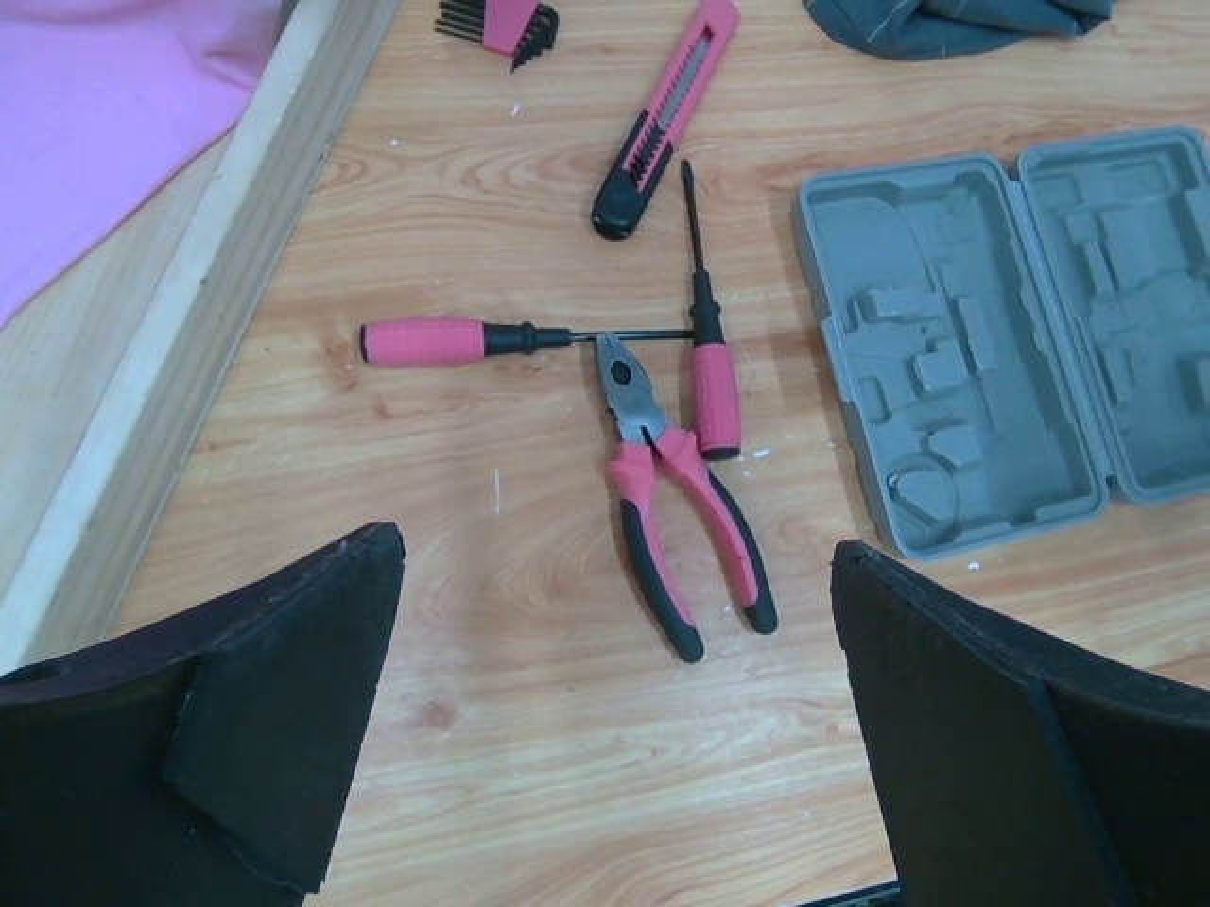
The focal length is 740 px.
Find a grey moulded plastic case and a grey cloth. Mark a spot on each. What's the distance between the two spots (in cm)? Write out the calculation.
Grey moulded plastic case: pixel (1014, 320), depth ≈ 39.6 cm
Grey cloth: pixel (897, 29), depth ≈ 40.1 cm
Difference across the image ≈ 17.2 cm
Depth difference = 40.1 - 39.6 = 0.5 cm
Straight-line distance = sqrt(difference across the image^2 + depth difference^2) = sqrt(17.2^2 + 0.5^2) = 17.2 cm
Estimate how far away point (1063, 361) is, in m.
0.379
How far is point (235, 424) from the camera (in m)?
0.337
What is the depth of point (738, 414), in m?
0.354
